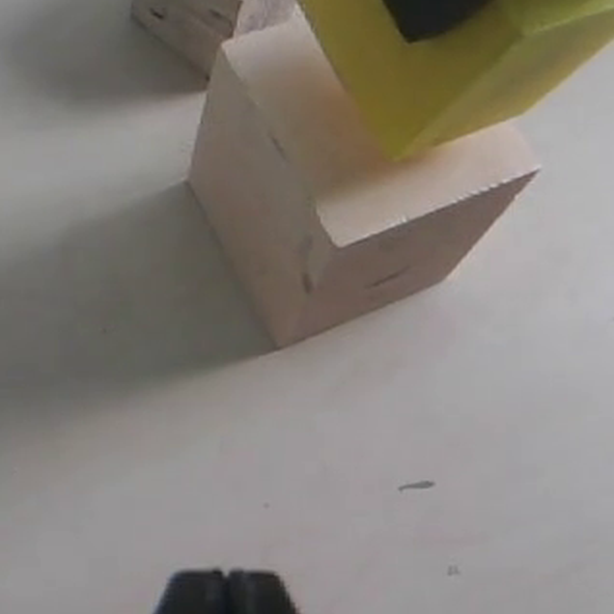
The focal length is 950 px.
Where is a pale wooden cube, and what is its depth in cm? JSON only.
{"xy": [333, 228], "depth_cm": 28.6}
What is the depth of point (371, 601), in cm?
32.9
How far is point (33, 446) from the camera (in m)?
0.33
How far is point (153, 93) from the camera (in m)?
0.39
